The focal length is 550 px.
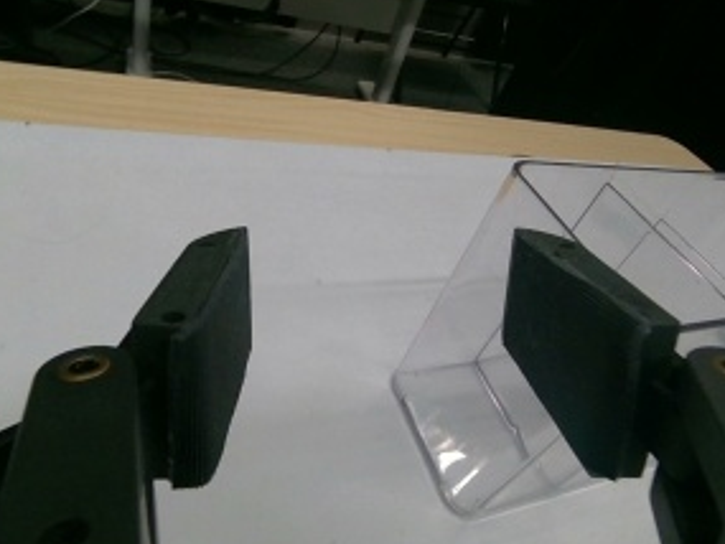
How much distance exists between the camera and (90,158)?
0.258m

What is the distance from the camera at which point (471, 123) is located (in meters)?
0.459

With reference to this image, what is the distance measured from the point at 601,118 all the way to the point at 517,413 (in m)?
1.101

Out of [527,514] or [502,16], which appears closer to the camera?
[527,514]

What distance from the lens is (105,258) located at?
218 millimetres

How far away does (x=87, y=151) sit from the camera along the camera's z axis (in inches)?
10.31

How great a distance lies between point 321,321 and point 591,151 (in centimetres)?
36.1

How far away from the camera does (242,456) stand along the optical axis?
0.585 feet

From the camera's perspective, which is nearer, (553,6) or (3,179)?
(3,179)

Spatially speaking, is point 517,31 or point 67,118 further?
point 517,31

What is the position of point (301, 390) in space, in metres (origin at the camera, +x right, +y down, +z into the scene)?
(-0.023, 0.043, 0.203)

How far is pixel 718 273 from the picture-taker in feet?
0.723

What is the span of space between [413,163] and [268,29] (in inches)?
71.33

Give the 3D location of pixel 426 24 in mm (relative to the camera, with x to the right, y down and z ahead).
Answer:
(237, -934, 2073)

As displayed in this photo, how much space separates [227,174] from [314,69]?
170.9 centimetres

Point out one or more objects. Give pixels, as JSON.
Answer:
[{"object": "clear box", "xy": [479, 441]}]

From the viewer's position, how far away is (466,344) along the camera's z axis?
0.577ft

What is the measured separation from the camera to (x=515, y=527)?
0.189 m
